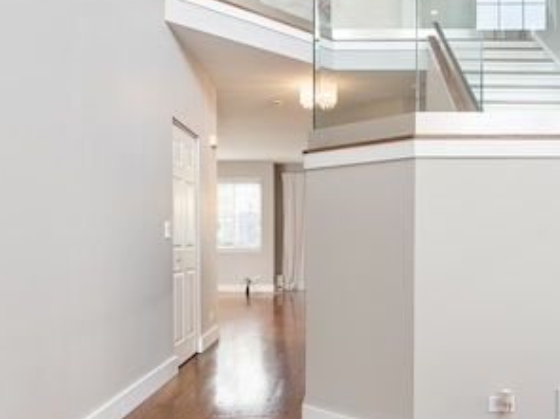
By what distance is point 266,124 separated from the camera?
8.77 m

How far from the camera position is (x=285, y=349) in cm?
610

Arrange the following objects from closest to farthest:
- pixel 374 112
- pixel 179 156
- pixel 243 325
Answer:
1. pixel 374 112
2. pixel 179 156
3. pixel 243 325

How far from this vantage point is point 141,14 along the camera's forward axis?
4.34 metres

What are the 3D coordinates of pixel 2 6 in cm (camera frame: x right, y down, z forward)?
(-111, -82, 268)

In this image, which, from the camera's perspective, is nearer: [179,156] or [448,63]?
[448,63]

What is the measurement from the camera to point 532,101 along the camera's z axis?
10.3 feet

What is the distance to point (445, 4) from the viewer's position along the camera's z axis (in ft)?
11.9

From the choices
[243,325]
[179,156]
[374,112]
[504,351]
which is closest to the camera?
[504,351]

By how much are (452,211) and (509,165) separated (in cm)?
36

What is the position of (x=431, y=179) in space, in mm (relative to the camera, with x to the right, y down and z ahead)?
(750, -147, 2865)

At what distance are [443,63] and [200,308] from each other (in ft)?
12.2

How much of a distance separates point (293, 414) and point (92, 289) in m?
1.46

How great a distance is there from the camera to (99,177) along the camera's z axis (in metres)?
3.61

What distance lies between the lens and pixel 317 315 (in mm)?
3366

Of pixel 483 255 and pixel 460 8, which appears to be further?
pixel 460 8

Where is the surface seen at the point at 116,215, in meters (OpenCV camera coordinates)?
(-0.99, 0.05, 3.85)

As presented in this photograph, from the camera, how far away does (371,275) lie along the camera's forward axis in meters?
3.08

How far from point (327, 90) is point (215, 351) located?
3340mm

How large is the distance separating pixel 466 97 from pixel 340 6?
121 centimetres

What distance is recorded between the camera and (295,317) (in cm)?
859

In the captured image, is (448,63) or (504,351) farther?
(448,63)

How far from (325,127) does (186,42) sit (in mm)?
2277
